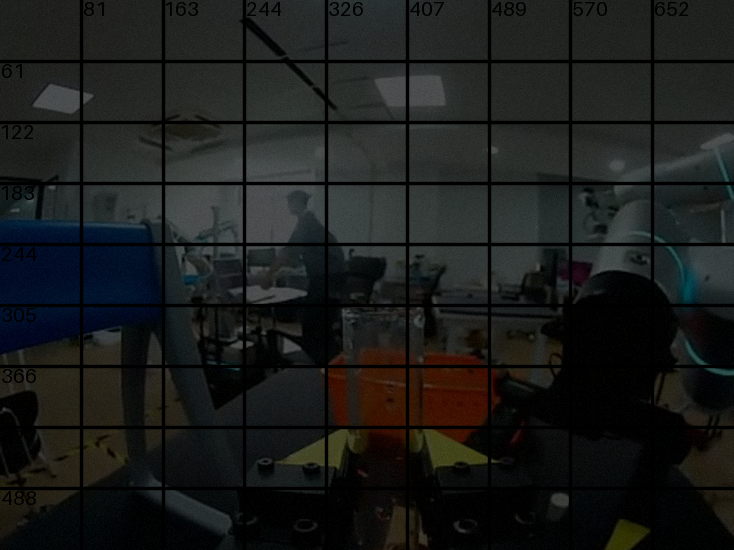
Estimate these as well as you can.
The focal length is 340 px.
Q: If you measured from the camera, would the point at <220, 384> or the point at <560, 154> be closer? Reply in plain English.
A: Between the point at <220, 384> and the point at <560, 154>, the one that comes first in depth is the point at <220, 384>.
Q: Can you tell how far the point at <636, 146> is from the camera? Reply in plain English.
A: Measured from the camera, the point at <636, 146> is 3.0 m away.
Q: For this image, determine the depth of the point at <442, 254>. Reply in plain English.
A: The depth of the point at <442, 254> is 5.1 m.
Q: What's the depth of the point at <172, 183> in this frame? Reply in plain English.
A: The distance between the lens and the point at <172, 183> is 4.8 m.
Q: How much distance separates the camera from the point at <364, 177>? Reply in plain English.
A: The photo places the point at <364, 177> at a depth of 5.3 m.
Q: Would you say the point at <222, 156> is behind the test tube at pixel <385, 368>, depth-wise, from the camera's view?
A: Yes.
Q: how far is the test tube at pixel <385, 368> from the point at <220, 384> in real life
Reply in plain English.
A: The direct distance between the point at <220, 384> and the test tube at pixel <385, 368> works out to 2.5 m.
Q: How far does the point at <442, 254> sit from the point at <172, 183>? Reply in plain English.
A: Taking depth into account, the point at <172, 183> and the point at <442, 254> are 4.4 m apart.
